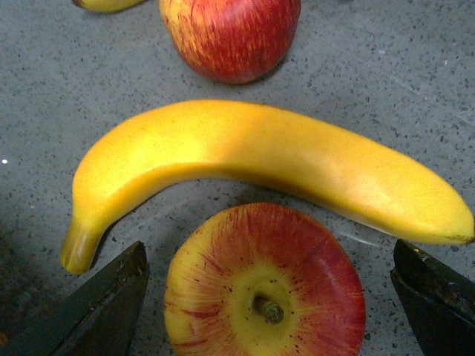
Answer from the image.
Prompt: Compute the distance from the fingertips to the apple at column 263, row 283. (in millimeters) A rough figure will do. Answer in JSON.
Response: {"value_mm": 16}

